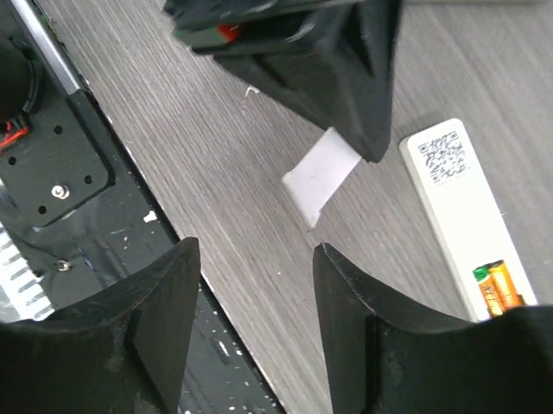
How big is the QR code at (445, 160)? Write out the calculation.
Physical size ≈ 2.6 cm
Edges: (436, 138), (453, 177)
Apparent size = sqrt((453 - 436)^2 + (177 - 138)^2) = 43 px
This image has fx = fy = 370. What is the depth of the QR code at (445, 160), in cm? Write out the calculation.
Distance = focal length * physical size / apparent size = 370 * 2.6 / 43 = 22.4 cm
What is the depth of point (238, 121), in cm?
25.6
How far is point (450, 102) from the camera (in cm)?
24.5
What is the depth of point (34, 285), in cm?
26.9
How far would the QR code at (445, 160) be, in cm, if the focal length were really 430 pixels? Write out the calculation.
Distance = focal length * physical size / apparent size = 430 * 2.6 / 43 = 26.0 cm
